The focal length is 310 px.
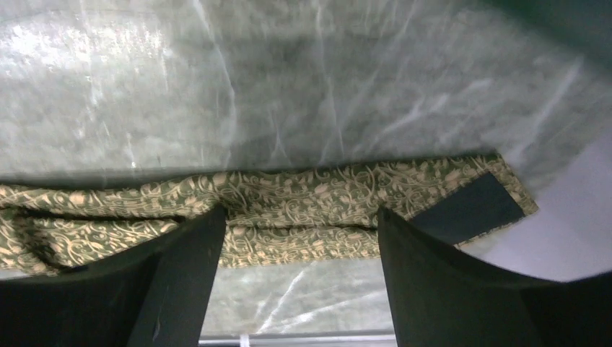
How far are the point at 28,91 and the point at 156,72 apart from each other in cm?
4.3

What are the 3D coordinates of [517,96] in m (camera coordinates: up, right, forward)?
(0.028, 0.077, 0.116)

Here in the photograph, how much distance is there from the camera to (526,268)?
219 millimetres

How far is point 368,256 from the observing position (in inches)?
7.05

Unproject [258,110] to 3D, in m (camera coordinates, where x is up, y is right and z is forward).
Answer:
(0.022, -0.019, 0.113)

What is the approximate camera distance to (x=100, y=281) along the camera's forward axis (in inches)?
2.43

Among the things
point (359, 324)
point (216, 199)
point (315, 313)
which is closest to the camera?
point (216, 199)

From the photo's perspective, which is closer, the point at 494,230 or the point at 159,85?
the point at 159,85

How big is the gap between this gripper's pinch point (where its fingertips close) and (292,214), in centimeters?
0.4

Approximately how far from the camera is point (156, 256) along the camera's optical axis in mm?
84

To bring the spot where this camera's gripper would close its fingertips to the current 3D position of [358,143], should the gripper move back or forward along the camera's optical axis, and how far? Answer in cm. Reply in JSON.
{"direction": "back", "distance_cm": 2.2}

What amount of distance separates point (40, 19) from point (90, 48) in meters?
0.013

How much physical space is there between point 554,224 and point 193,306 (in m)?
0.197

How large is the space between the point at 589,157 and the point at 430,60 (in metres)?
0.101

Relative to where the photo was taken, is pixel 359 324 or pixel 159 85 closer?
pixel 159 85

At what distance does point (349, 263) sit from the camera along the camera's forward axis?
0.196 m

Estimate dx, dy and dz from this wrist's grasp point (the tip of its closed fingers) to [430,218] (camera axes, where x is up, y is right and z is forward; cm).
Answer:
(-0.5, 6.6, 0.9)

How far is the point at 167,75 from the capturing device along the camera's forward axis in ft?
0.333

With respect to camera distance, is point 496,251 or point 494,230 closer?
point 494,230

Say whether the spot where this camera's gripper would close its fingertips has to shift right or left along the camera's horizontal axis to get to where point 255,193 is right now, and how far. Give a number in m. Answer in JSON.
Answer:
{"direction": "left", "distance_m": 0.019}

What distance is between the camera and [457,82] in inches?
4.33

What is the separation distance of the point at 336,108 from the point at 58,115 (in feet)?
0.324

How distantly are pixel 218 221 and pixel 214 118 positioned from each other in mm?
46

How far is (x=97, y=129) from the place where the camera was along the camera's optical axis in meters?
0.114

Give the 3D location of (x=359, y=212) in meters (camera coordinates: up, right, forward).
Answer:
(-0.020, 0.023, 0.150)

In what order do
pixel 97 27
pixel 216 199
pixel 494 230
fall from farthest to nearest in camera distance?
pixel 494 230
pixel 216 199
pixel 97 27

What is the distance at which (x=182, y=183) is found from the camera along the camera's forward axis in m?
0.133
